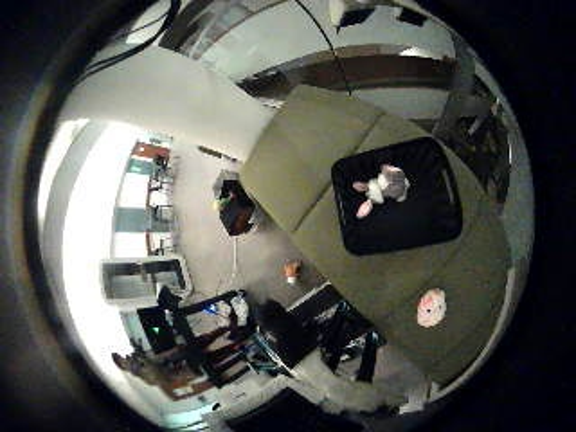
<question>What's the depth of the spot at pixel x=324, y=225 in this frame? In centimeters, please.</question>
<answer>54.8 centimeters</answer>
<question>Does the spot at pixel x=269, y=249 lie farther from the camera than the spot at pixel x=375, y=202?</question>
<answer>yes</answer>
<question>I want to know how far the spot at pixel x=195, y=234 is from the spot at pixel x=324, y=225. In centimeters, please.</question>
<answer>274.9 centimeters</answer>
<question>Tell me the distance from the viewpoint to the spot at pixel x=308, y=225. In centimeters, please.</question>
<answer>59.1 centimeters</answer>
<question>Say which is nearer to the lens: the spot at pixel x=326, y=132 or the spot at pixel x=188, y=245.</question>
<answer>the spot at pixel x=326, y=132</answer>
